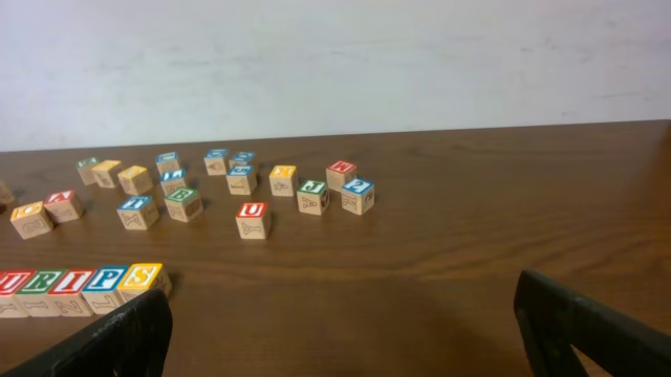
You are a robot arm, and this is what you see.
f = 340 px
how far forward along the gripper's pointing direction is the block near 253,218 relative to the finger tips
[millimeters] approx. 250 mm
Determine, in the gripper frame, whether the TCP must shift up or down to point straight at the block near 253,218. down
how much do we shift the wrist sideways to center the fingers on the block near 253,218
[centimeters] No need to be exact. left: 9 cm
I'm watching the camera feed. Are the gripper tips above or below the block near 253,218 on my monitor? below
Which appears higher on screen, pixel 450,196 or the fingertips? pixel 450,196
